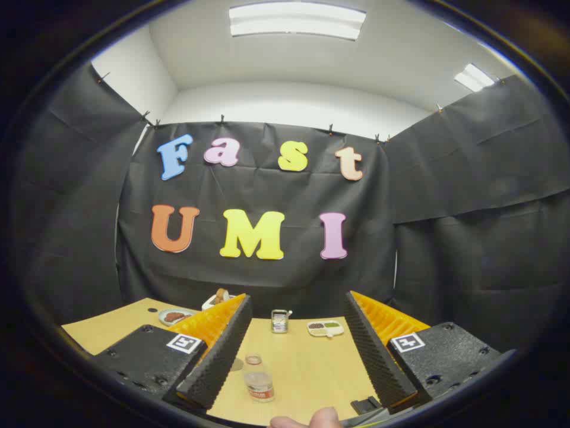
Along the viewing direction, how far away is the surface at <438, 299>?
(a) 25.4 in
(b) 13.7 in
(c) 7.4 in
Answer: (a) 25.4 in
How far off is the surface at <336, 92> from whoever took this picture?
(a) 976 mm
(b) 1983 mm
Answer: (b) 1983 mm
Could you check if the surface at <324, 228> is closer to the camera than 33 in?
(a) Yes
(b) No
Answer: (b) No
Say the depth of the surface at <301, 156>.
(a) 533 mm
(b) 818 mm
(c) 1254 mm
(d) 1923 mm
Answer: (c) 1254 mm
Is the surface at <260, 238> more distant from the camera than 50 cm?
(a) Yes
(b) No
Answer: (a) Yes
